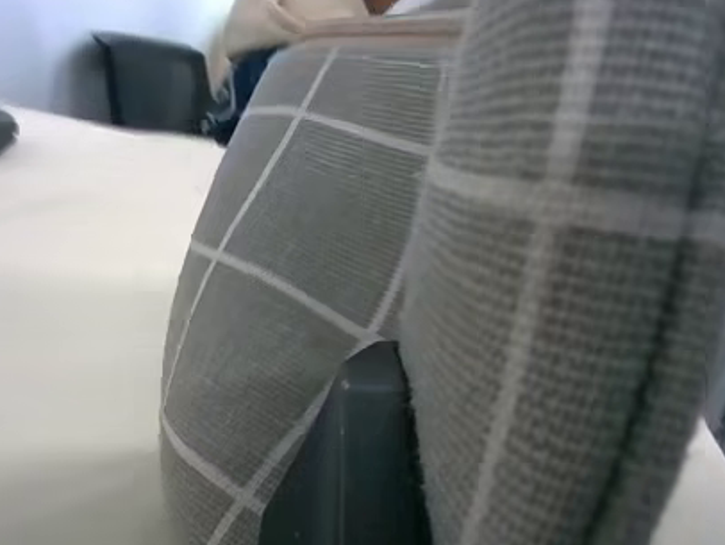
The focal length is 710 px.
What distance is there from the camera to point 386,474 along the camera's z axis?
63 mm

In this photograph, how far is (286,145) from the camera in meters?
0.130

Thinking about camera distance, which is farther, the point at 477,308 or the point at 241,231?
the point at 241,231

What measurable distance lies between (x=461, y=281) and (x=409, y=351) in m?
0.011

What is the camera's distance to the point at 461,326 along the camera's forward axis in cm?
6.2

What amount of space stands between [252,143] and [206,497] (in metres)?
0.068

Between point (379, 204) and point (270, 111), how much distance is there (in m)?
0.042

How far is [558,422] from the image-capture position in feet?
0.183

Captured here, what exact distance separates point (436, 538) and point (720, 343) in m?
0.028

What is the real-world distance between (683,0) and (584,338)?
2.7 cm

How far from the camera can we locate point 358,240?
108mm

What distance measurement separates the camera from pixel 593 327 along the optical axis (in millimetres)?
56

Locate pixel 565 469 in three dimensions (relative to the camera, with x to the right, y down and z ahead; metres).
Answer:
(0.016, 0.016, 0.055)

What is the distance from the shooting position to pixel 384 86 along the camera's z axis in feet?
0.390

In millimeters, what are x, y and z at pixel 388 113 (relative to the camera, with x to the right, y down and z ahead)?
(4, -25, 115)

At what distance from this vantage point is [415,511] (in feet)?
0.202

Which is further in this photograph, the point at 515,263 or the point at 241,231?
the point at 241,231

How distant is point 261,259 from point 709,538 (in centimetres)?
22.6

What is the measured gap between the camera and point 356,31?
5.26 inches

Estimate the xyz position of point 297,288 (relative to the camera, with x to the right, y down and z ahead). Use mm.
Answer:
(-10, 3, 112)
